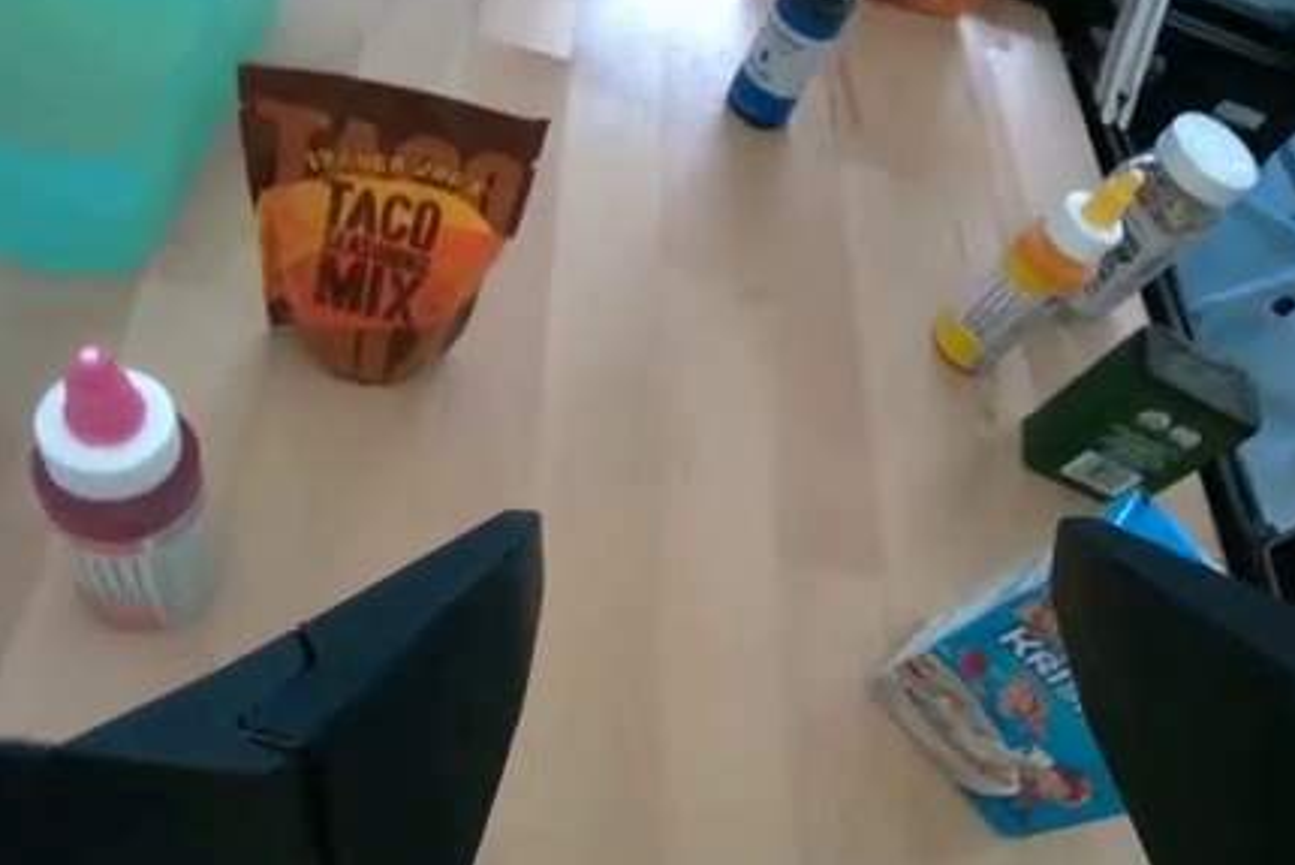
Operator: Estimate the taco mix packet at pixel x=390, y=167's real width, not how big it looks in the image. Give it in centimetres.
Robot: Roughly 7.1 cm.
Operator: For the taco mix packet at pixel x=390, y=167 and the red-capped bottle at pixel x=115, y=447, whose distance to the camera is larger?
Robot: The taco mix packet is further away.
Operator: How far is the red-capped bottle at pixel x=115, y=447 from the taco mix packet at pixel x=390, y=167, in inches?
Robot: Straight line: 4.2 in.
